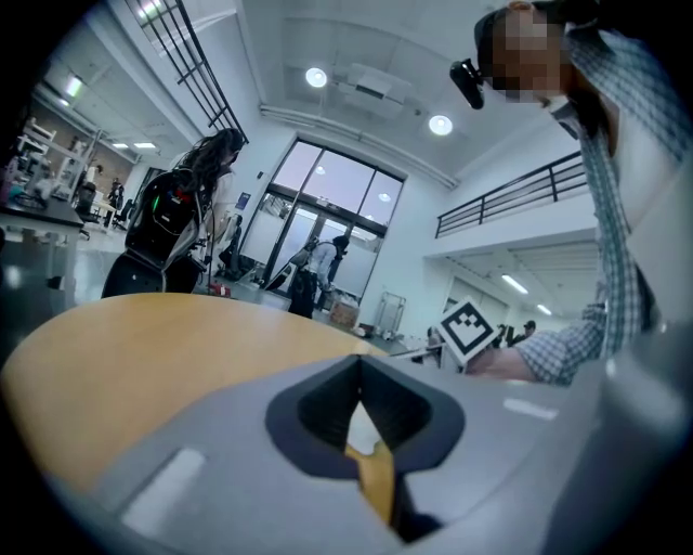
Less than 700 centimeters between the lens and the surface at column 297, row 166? yep
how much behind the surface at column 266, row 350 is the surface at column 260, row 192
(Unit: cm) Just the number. 270
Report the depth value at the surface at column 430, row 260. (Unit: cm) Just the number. 365
